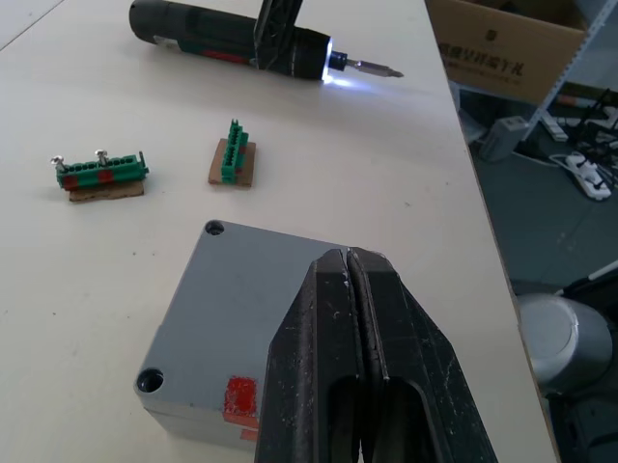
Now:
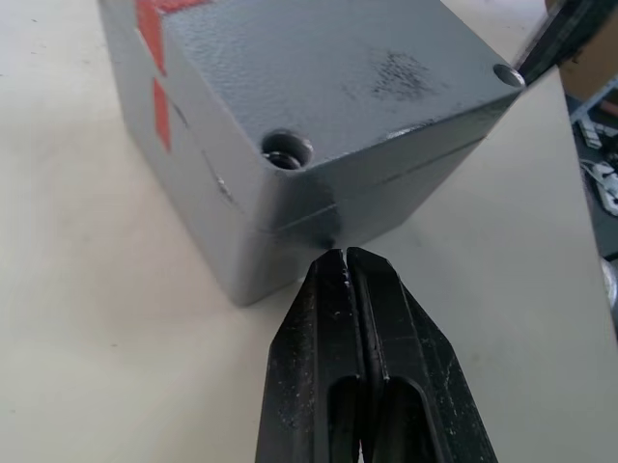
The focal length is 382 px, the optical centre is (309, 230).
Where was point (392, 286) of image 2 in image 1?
on the gripper
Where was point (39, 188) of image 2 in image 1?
[121, 430]
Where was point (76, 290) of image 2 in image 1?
out of view
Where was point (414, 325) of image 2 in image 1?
on the gripper
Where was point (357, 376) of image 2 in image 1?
on the gripper
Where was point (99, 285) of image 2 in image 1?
out of view
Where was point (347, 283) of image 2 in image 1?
on the gripper
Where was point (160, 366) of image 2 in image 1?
out of view
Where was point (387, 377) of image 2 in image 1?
on the gripper
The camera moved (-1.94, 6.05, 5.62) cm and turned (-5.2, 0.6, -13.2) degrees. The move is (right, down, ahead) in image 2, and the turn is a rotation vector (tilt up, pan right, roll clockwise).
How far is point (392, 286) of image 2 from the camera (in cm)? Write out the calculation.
Match in image 1: it moves with the camera, so can't triangulate
Depth ≈ 7.5 cm
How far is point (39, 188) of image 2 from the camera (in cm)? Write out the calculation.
Match in image 1: (121, 430)
Lens distortion: small
Without the rotation = (121, 430) rotated by (5.2, -0.6, 13.2) degrees = (87, 343)
Parallax in y = 343 - 188 = 155 px
Pixels from centre = 343 - 230 = 113 px
Depth = (focal length × move down - pixels from centre × move ahead) / parallax = (382 × 6.05 - 113 × 5.62) / 155 = (2311.1 - 635.06) / 155 = 1676.04 / 155 = 10.8 cm
